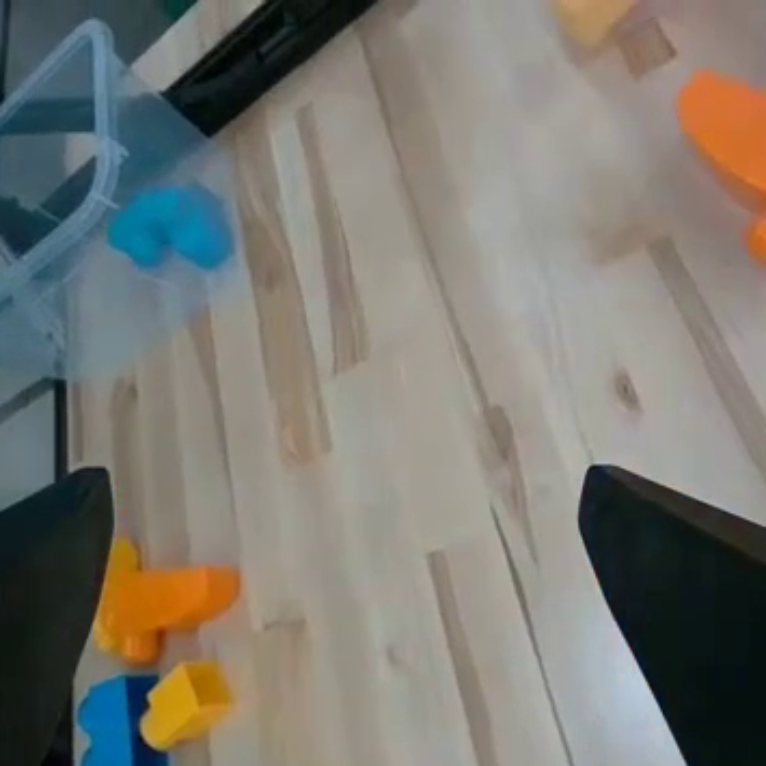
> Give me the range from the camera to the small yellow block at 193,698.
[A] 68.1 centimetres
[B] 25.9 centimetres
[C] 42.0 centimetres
[C]
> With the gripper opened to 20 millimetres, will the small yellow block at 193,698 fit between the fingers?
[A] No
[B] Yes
[A]
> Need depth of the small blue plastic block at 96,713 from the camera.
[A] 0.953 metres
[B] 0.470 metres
[B]
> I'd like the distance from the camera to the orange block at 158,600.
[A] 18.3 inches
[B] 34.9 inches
[A]
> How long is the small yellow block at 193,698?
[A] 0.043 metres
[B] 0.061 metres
[B]
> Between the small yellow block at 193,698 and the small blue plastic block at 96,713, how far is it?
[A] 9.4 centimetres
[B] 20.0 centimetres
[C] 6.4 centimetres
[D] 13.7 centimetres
[A]
